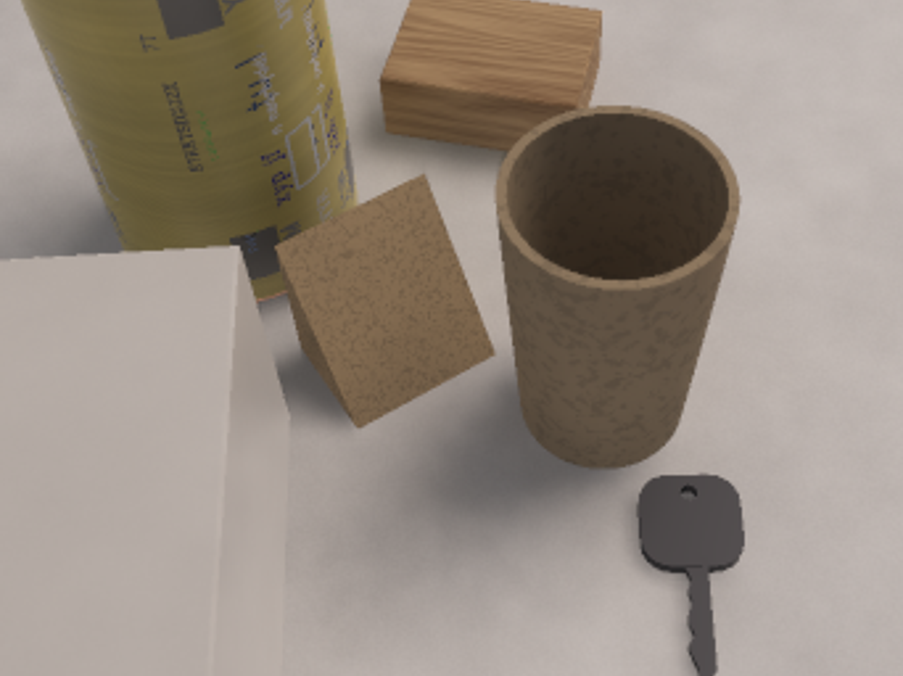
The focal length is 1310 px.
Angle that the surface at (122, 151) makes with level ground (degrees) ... 90°
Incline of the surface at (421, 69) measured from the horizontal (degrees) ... 1°
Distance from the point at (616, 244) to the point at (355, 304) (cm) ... 6.5 centimeters
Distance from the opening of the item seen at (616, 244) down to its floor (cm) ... 7.4 centimeters
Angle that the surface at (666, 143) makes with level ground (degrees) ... 87°
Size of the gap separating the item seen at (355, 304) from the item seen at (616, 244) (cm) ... 1.0 centimeters
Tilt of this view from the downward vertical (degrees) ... 36°
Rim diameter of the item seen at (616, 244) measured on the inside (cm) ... 4.6 centimeters
